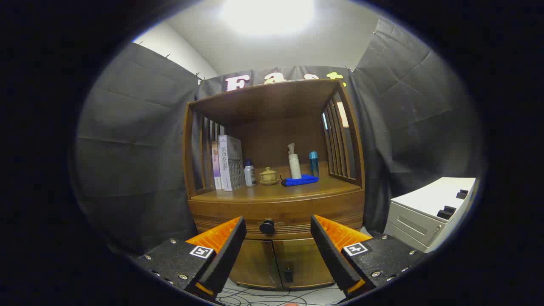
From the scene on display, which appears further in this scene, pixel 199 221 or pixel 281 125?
pixel 281 125

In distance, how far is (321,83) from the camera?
377 millimetres

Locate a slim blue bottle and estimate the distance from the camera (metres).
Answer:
[314, 163], 0.590 metres

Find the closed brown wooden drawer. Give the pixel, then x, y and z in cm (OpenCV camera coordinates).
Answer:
[276,214], at (0.0, 17.1, 34.5)

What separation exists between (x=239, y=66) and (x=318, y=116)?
2.351 metres

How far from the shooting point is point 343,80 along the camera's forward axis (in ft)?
3.692

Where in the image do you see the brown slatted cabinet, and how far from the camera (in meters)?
[188,140], 0.412 meters

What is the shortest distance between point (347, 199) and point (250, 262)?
1.255ft

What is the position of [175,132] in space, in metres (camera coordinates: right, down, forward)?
(-0.818, -0.247, 0.904)

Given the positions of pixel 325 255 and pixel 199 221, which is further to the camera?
pixel 199 221

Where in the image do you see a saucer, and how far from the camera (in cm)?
(268, 183), 57.9 cm

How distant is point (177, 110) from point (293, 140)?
1.050 meters

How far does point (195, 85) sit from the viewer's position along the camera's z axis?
1.176m

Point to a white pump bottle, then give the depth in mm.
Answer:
[293, 162], 614 mm

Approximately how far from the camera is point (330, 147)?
640 millimetres

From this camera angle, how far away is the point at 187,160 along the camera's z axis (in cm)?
39.7

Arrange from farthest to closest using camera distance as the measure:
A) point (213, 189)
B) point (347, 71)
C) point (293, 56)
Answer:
point (293, 56) → point (347, 71) → point (213, 189)

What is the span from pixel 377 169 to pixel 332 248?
1188 mm

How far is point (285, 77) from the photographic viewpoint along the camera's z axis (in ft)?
4.094

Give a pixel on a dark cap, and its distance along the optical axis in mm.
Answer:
(248, 162), 590 mm

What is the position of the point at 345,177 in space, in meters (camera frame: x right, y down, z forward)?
(0.249, 0.075, 0.449)

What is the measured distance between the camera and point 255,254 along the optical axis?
1.078ft

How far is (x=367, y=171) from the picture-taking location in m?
1.028
